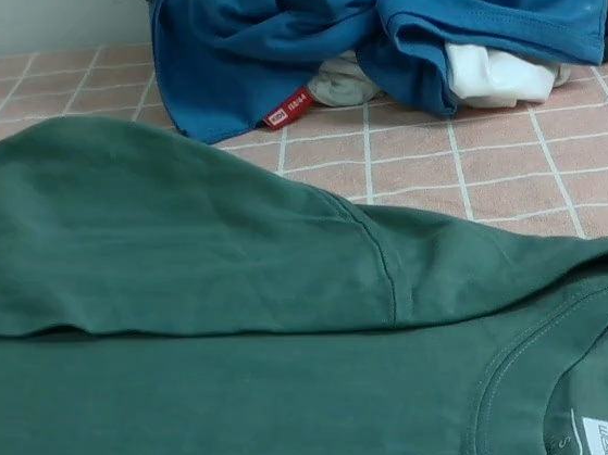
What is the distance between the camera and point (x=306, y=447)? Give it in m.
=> approximately 0.346 meters
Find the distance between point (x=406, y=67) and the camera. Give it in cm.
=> approximately 55.7 centimeters
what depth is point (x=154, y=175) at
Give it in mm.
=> approximately 522 millimeters
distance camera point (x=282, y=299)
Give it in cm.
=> approximately 42.5 centimeters
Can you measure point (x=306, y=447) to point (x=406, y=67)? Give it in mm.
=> approximately 275 millimeters
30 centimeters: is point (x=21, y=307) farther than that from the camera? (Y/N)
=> Y
